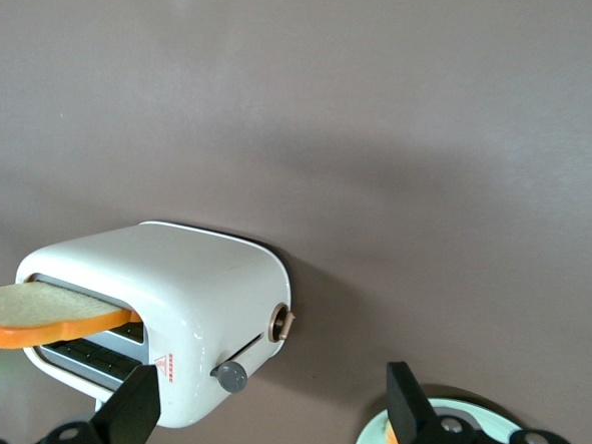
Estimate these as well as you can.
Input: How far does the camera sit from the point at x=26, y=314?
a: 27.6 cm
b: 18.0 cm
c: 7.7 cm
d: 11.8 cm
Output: a: 27.6 cm
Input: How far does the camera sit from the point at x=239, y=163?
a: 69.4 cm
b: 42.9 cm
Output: b: 42.9 cm
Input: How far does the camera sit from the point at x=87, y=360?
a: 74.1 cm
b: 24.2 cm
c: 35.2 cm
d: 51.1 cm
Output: c: 35.2 cm
